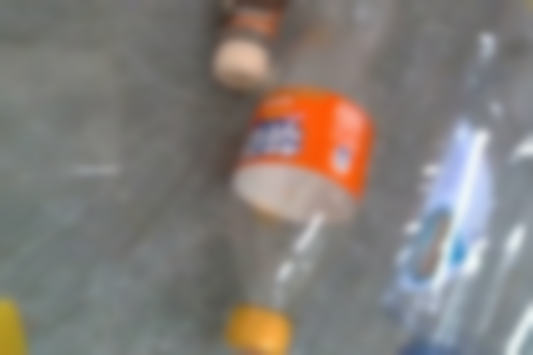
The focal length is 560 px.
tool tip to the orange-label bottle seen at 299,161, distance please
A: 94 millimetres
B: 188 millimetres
B
